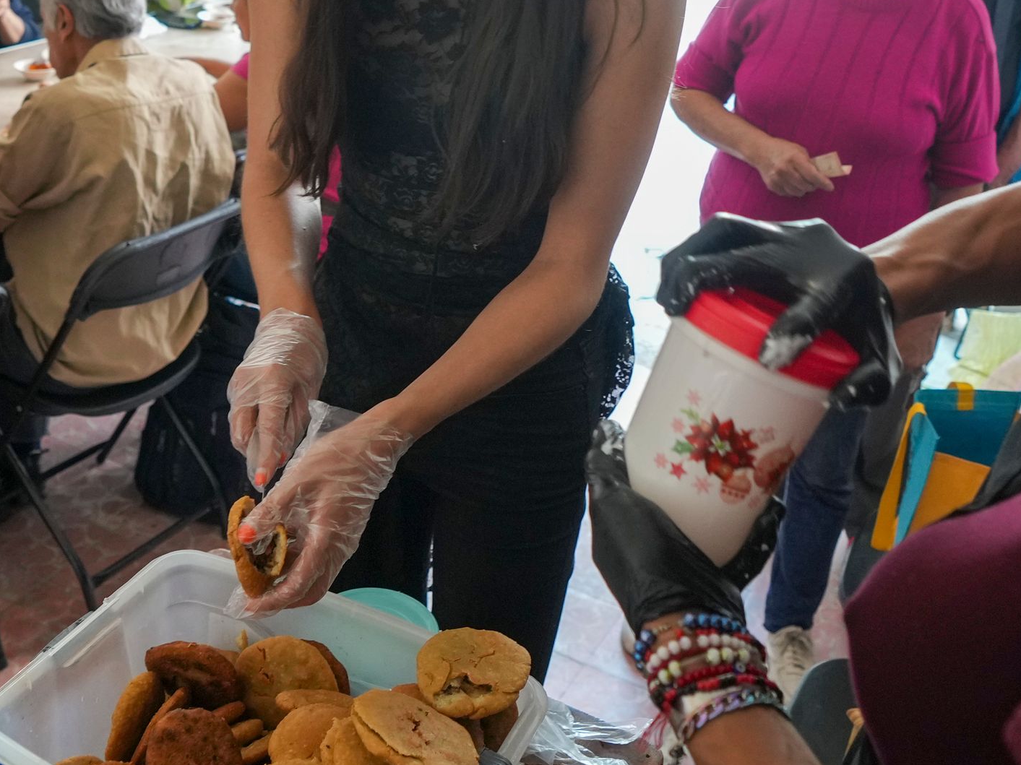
### Determine the physical width of the black glove at (801,287).
I'd say 9.4 centimeters.

### So how far away from us is the black glove at (801,287) in this picture?
Depth: 91.7 centimeters.

### What distance is there between the black glove at (801,287) and the container with red lid at (726,417)?
Roughly 9.3 centimeters in a straight line.

### how wide the container with red lid at (726,417) is?
Best guess: 10.5 centimeters.

### Quick one: depth of the container with red lid at (726,417)?
91.5 centimeters from the camera.

